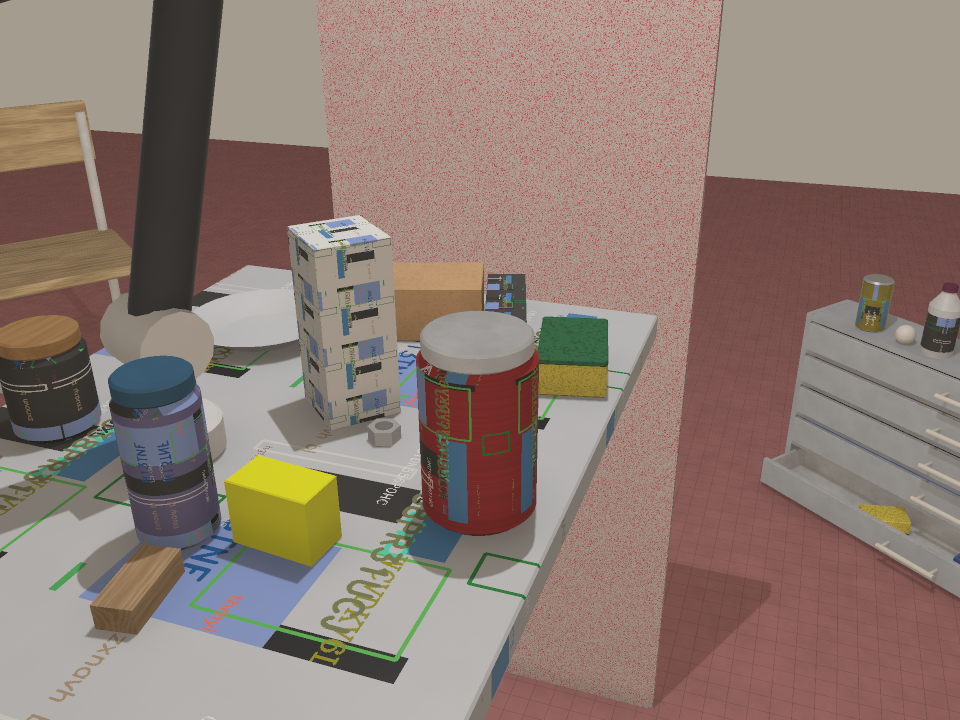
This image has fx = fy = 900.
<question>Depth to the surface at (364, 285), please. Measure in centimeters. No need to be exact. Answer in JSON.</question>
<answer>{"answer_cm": 78}</answer>
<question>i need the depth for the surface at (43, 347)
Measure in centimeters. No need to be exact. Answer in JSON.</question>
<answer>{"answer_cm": 77}</answer>
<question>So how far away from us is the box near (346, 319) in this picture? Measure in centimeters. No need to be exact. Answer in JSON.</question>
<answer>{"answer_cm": 78}</answer>
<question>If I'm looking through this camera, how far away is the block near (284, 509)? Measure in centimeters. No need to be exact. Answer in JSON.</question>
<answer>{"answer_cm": 63}</answer>
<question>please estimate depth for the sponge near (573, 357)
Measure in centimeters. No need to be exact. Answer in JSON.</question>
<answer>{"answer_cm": 86}</answer>
